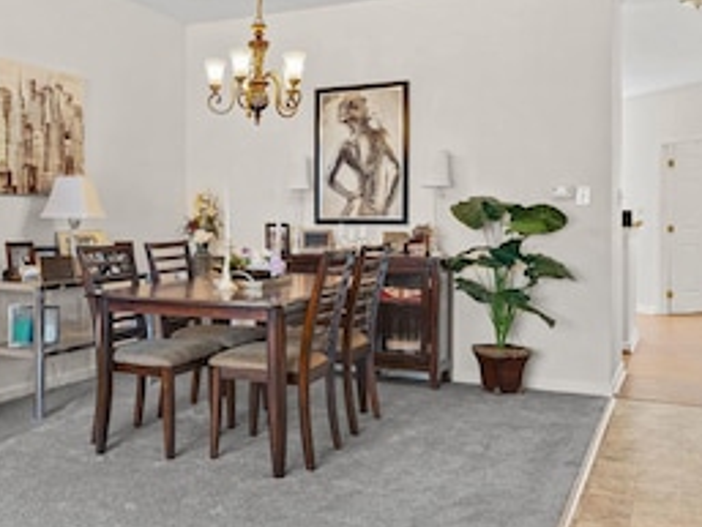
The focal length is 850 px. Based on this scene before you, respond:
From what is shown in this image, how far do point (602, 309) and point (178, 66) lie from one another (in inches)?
138

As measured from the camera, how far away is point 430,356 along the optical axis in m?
5.52

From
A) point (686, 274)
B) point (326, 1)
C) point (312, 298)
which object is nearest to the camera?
point (312, 298)

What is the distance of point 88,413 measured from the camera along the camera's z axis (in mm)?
4443

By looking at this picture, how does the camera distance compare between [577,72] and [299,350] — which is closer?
[299,350]

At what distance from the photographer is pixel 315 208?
247 inches

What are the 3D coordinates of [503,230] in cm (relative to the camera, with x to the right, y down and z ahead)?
(97, -22, 576)

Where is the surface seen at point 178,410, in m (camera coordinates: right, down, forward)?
(-0.95, 0.80, 4.58)

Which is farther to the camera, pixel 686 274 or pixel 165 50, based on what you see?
pixel 686 274

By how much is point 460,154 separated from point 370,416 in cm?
209

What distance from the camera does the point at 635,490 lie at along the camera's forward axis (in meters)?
3.62

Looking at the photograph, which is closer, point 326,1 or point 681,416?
point 681,416

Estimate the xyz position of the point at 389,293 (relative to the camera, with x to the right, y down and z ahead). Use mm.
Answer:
(222, 189, 5626)

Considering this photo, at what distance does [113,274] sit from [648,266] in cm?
764

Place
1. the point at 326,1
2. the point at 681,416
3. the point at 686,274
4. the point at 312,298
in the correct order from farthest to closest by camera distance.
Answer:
1. the point at 686,274
2. the point at 326,1
3. the point at 681,416
4. the point at 312,298

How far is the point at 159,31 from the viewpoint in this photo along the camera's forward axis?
6184mm

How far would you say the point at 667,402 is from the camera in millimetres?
5353

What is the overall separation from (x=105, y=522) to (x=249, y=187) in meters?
3.80

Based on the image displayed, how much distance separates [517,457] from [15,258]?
2902mm

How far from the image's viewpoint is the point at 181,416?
14.6 feet

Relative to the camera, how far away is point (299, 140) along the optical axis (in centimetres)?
628

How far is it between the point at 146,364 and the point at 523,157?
3.03m

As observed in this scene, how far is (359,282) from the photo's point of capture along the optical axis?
4246 mm
